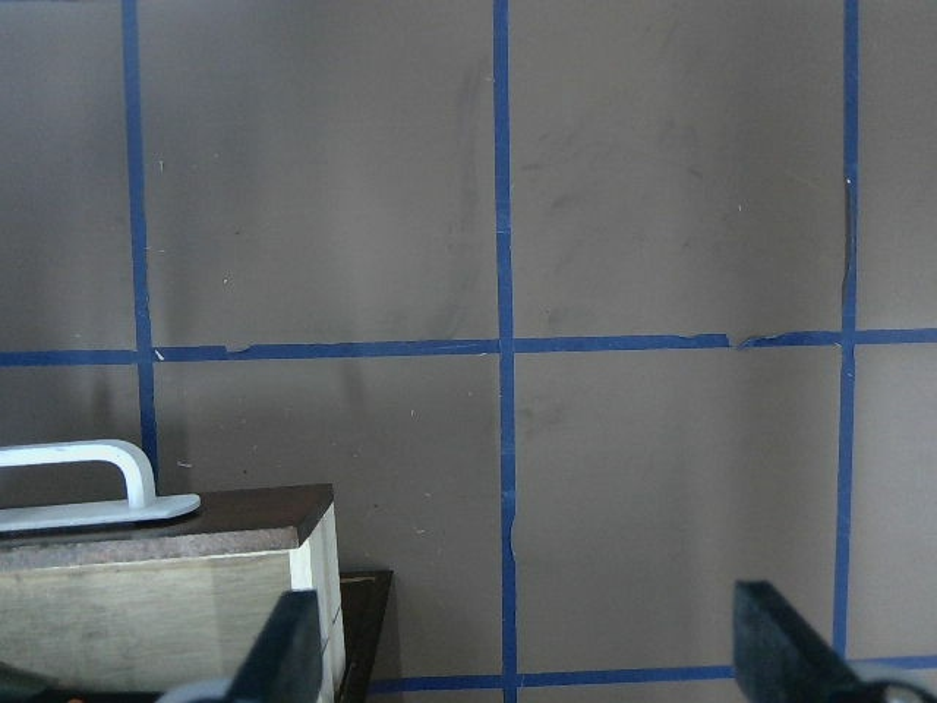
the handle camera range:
34 centimetres
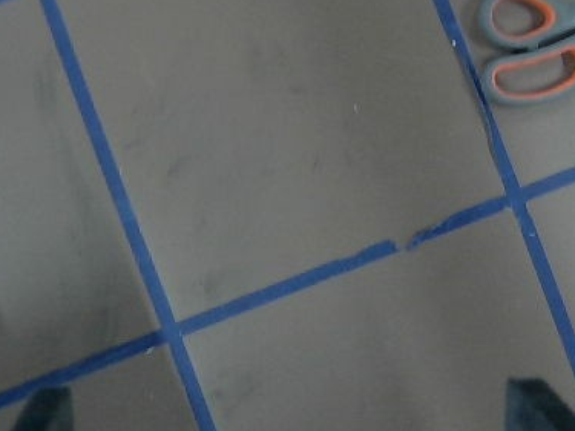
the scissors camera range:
46 centimetres
